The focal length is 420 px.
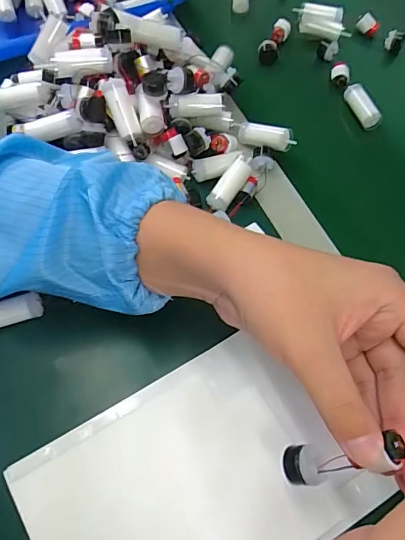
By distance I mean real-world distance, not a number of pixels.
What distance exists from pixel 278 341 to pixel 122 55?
11.98 inches

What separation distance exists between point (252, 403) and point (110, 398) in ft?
0.34

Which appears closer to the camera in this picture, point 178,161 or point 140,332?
point 140,332

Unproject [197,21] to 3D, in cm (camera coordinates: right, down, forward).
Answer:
(-0.7, -30.7, 52.1)

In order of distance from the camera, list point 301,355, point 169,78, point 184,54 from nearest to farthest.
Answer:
point 301,355 < point 169,78 < point 184,54

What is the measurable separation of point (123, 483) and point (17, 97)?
35.6 cm

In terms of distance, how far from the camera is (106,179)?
24.2 centimetres

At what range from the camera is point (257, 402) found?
12.29 inches

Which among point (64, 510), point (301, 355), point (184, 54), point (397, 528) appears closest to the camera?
point (397, 528)

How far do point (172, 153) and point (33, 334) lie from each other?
19.5cm

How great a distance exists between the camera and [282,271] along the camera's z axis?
0.22m

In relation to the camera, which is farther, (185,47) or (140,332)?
(185,47)

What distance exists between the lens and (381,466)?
20.1 centimetres

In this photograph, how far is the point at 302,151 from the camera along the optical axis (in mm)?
708

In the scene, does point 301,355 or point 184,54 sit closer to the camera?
point 301,355

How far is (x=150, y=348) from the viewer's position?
0.33 meters

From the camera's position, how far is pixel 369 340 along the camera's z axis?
227 millimetres

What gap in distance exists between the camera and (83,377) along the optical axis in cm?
31.9

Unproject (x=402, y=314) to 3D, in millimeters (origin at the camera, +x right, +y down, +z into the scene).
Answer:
(100, 22, 211)

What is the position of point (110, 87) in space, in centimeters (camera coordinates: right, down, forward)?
(-7.8, -15.4, 35.7)

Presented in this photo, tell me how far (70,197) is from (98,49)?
7.69 inches

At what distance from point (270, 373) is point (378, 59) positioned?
450 millimetres

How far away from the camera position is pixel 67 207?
9.77 inches
